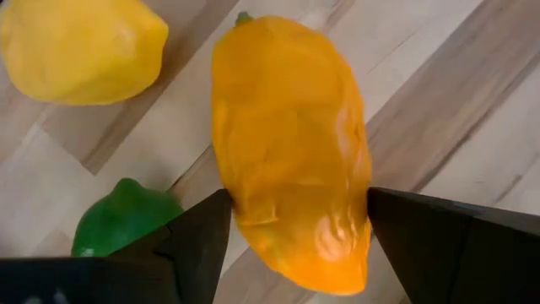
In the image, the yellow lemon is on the left.
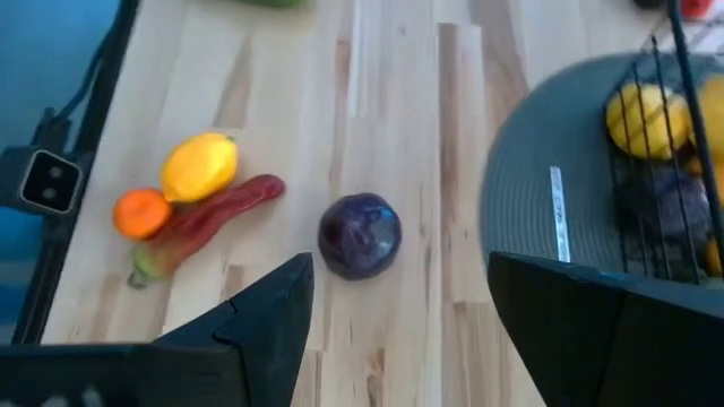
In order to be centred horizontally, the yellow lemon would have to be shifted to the right.
